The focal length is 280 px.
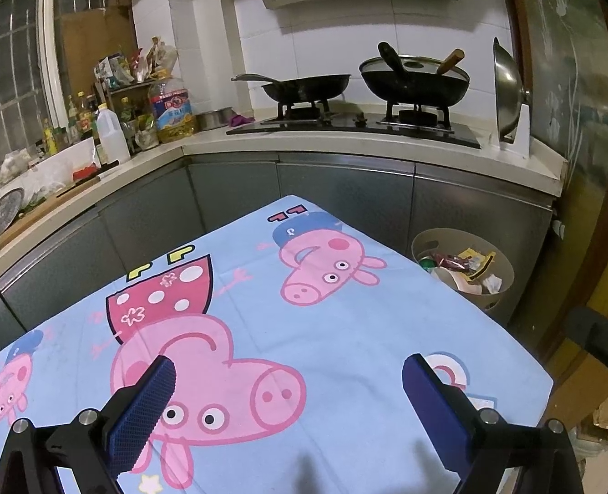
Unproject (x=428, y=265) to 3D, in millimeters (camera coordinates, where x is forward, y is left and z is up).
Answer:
(490, -236, -30)

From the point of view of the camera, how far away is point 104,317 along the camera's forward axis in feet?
1.172

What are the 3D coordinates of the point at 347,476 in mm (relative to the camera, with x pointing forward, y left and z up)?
(184, -43, -201)

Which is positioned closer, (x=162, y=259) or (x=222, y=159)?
(x=162, y=259)

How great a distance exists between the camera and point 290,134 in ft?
2.337

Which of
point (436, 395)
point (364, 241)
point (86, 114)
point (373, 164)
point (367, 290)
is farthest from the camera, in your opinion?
point (86, 114)

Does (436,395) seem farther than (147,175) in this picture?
No

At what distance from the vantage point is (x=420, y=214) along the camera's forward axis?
2.119 ft

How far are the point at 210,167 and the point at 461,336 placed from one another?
86.4 cm

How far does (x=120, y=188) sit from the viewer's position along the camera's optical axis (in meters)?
0.699

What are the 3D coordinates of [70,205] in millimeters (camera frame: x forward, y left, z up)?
(552, 619, 135)

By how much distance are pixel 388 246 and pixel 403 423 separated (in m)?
0.557

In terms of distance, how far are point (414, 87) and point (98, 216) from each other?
917 mm

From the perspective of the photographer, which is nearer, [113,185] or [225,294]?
[225,294]

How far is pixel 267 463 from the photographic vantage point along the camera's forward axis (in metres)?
0.197

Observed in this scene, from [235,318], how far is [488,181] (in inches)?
23.16

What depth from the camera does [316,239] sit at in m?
0.478

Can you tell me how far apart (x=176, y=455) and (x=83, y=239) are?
0.686 metres

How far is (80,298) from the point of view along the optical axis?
1.996ft

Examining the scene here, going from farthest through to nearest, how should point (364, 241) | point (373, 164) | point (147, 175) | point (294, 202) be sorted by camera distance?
1. point (147, 175)
2. point (373, 164)
3. point (294, 202)
4. point (364, 241)

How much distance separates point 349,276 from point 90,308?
1.455 feet

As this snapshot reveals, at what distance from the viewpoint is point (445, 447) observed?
6.4 cm

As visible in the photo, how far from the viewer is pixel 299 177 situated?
0.758m
